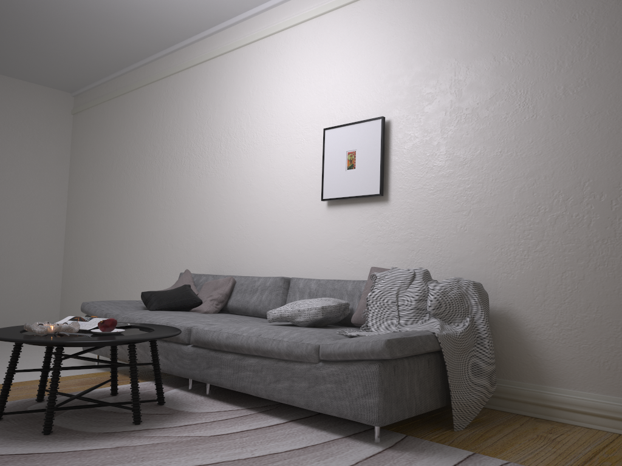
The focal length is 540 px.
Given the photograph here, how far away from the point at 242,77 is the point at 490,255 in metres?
3.01

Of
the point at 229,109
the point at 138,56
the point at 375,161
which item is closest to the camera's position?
the point at 375,161

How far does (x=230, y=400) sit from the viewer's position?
126 inches

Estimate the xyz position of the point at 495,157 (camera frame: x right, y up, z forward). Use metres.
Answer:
(1.01, 0.47, 3.34)

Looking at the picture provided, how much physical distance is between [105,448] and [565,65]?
3.08 meters

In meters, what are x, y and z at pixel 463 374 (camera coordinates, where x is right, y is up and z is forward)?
(0.69, -0.74, 2.82)

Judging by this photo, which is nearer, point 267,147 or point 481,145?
point 481,145

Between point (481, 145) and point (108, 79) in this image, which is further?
point (108, 79)

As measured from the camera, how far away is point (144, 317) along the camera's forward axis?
3.80 m

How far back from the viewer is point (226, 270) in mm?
5006

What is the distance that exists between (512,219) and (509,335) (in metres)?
0.69

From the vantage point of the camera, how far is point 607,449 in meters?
2.50

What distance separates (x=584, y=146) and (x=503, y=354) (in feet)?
4.21

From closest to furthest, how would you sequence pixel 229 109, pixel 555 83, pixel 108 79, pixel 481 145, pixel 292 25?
pixel 555 83 → pixel 481 145 → pixel 292 25 → pixel 229 109 → pixel 108 79

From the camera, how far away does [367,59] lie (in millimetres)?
4079

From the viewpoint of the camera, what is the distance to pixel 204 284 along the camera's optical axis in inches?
179

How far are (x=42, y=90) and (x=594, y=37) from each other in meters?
6.90

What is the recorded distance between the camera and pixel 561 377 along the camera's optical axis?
2.98 m

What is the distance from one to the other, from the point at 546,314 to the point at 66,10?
497 centimetres

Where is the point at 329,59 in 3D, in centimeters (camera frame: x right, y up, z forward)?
(-2, 141, 434)

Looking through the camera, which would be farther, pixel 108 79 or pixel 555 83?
pixel 108 79

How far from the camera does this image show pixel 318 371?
8.62 ft

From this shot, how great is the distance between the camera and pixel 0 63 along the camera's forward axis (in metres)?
6.49
